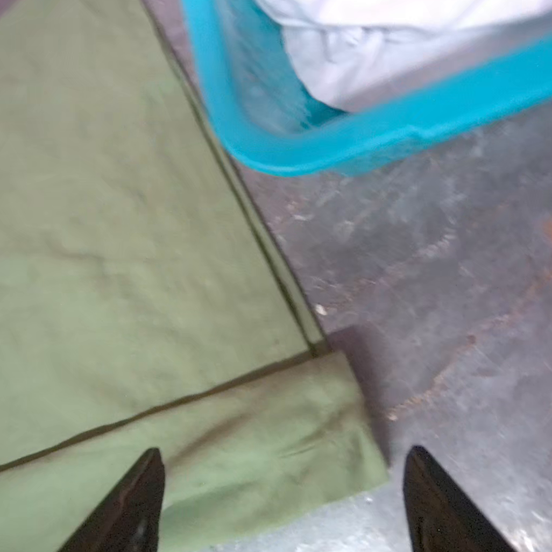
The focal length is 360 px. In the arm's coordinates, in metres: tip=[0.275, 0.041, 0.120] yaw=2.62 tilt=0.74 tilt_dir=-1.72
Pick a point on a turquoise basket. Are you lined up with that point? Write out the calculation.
Turquoise basket: pixel (467, 100)
Going straight down, the gripper lands at: (338, 405)
Gap right in the image ≈ 0.056 m
Gap up in the image ≈ 0.095 m
Image right, in the arm's axes = (cos(yaw), sin(yaw)) = (cos(2.62), sin(2.62)) = (-0.867, 0.498)
Image up, in the arm's axes = (-sin(yaw), cos(yaw)) = (-0.498, -0.867)
Move = gap right * image right + gap up * image up = 0.056 * (-0.867, 0.498) + 0.095 * (-0.498, -0.867) = (-0.096, -0.054) m
Target = tip + move = (0.275, 0.041) + (-0.096, -0.054) = (0.179, -0.013) m
Distance to move = sqrt((-0.096)^2 + (-0.054)^2) = 0.110 m
Lined up (within 0.02 m)? 0.110 >= 0.02, so no
